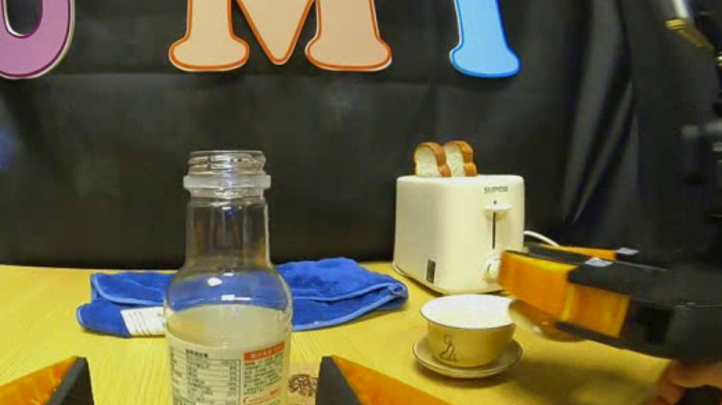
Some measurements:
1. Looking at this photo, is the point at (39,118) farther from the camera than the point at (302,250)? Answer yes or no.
no
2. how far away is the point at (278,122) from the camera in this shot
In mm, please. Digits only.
613
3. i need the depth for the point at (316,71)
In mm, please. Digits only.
615
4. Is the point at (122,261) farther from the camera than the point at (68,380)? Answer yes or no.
yes
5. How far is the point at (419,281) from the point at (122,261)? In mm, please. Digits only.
434
